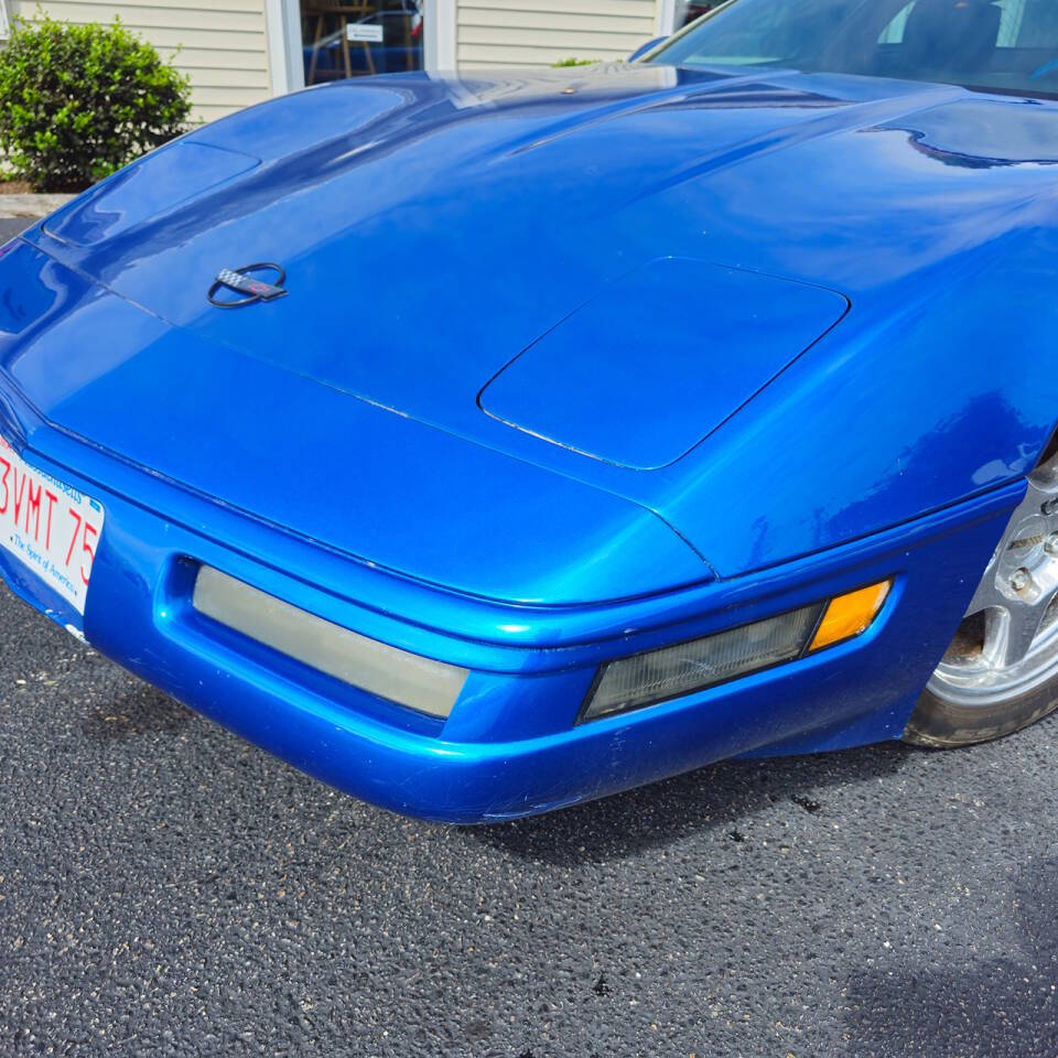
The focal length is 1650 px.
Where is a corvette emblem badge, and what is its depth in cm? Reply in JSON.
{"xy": [247, 285], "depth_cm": 233.5}
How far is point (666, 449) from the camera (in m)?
2.02
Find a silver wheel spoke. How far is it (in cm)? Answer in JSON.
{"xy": [1010, 634], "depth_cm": 248.5}
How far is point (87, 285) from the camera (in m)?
2.46
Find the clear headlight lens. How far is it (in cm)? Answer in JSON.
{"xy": [731, 654], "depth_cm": 202.9}
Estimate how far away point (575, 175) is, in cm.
244.5
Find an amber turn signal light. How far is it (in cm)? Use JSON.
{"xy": [850, 615], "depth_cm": 209.5}
